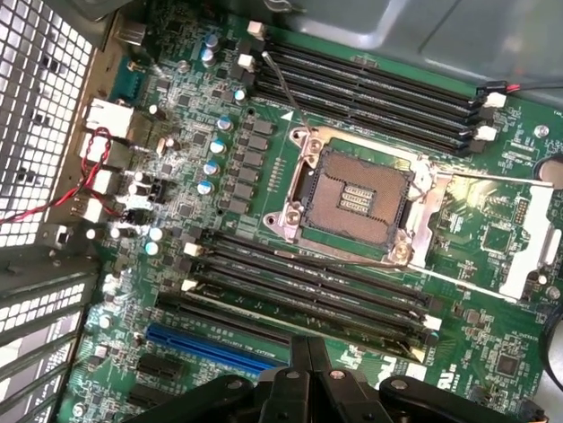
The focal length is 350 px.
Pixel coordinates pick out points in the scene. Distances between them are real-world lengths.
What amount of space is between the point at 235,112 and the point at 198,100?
25 millimetres

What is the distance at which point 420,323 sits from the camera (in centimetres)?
20.9

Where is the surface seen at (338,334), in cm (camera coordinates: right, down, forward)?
(3.2, 7.0, 20.0)

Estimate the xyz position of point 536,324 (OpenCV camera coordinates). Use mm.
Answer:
(160, 71, 218)

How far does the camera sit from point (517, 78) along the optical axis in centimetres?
20.5

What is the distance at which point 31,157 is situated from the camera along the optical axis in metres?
0.168

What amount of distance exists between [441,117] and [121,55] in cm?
20.0

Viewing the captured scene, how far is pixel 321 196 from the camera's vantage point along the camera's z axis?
0.725ft

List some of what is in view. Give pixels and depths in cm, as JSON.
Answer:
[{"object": "ram", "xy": [255, 301], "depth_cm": 21.8}, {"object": "CPU socket", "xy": [358, 194], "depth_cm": 22.3}]

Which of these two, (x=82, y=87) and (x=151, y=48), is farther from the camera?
(x=151, y=48)

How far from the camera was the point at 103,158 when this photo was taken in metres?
0.198

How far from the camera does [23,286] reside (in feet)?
0.527

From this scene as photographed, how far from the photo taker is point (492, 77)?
21.1 centimetres

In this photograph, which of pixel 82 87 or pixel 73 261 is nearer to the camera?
pixel 82 87

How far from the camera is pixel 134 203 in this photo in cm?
22.5

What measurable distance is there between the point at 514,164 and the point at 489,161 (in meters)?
0.015

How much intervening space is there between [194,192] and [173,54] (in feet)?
0.296
